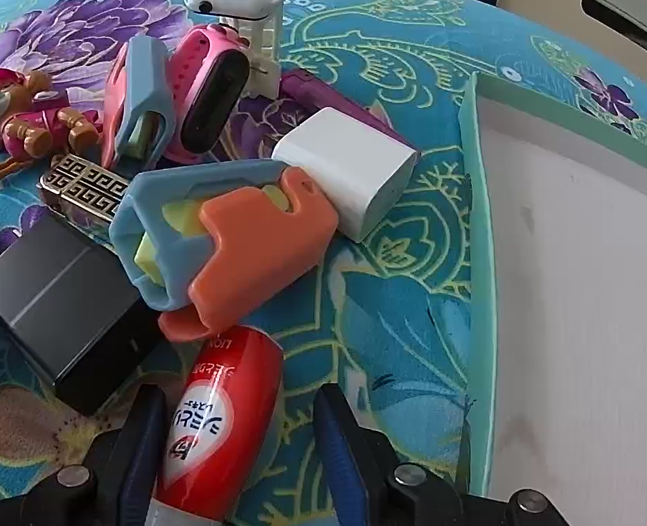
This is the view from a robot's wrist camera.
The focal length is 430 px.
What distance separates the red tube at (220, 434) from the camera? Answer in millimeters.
Roughly 94 millimeters.
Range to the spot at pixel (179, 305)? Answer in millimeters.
Roughly 100 millimeters.
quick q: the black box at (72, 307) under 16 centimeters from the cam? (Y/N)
Y.
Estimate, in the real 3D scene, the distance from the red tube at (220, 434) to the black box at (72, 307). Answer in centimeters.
Roughly 5.2 centimeters.
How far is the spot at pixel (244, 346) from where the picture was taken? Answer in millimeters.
Roughly 109 millimeters.
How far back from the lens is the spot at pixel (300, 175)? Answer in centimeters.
Roughly 14.4 centimeters.
